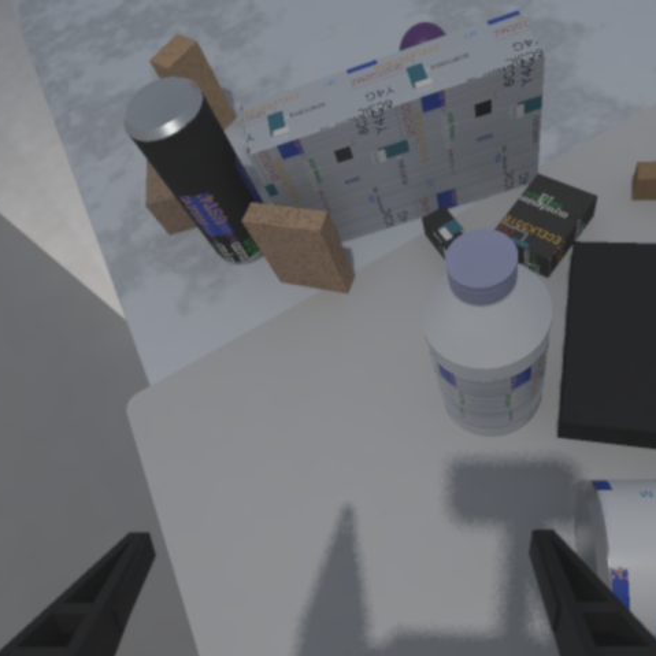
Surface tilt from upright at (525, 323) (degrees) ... 33 deg
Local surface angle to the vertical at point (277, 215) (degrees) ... 90 deg
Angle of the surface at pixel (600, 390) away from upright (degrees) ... 90 deg
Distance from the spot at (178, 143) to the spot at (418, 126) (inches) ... 5.9 in
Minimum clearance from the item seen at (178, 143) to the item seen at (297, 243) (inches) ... 0.9 in
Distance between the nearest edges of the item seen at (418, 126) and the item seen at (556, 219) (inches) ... 0.4 in
